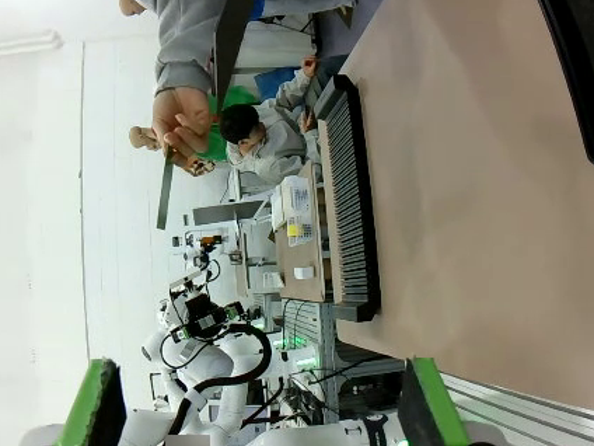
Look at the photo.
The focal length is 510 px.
### Tell me the distance from the viewpoint to the spot at column 17, row 345.
The camera is 476 cm from the spot at column 17, row 345.

### Tell me the distance from the viewpoint to the spot at column 331, row 365.
The camera is 208 cm from the spot at column 331, row 365.

### Tell me the distance from the viewpoint to the spot at column 81, row 44.
The camera is 537 cm from the spot at column 81, row 44.

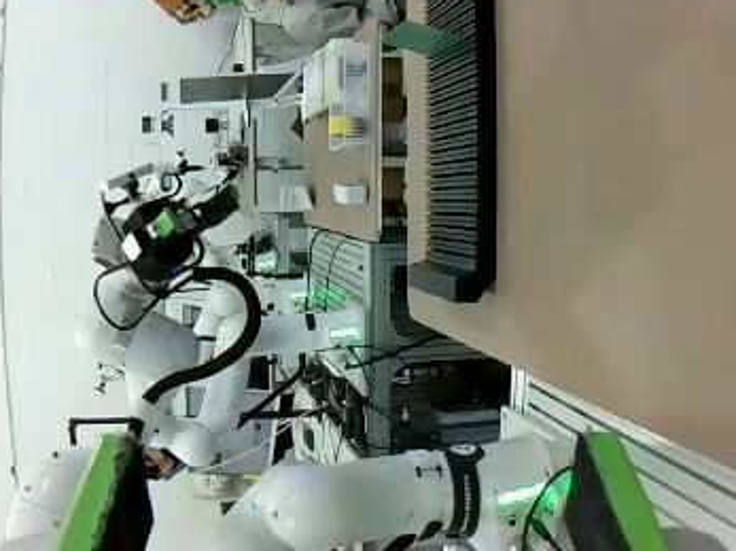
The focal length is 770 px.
### Tell me the distance from the viewpoint to the spot at column 1, row 304.
The camera is 492 cm from the spot at column 1, row 304.

### Tell me the distance from the viewpoint to the spot at column 317, row 308.
The camera is 268 cm from the spot at column 317, row 308.

### Tell me the distance from the viewpoint to the spot at column 128, row 64.
The camera is 499 cm from the spot at column 128, row 64.

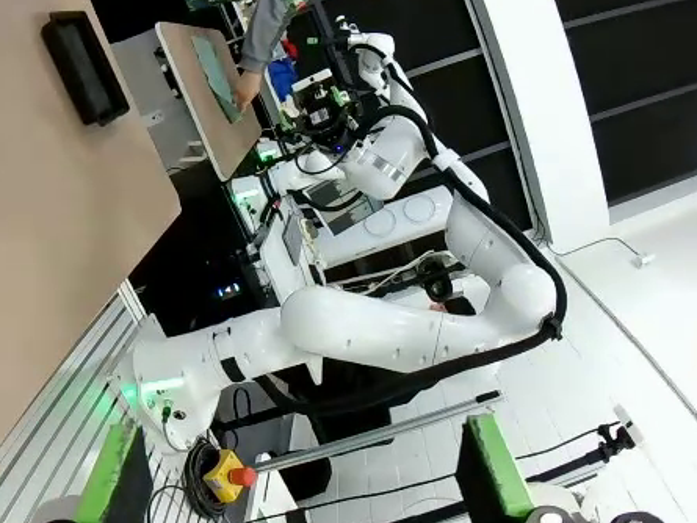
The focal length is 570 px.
### Tell me the distance from the viewpoint to the spot at column 495, row 14.
The camera is 409 cm from the spot at column 495, row 14.

### Tell me the distance from the viewpoint to the spot at column 581, row 406.
The camera is 314 cm from the spot at column 581, row 406.

### Tell me the distance from the viewpoint to the spot at column 641, row 16.
The camera is 434 cm from the spot at column 641, row 16.

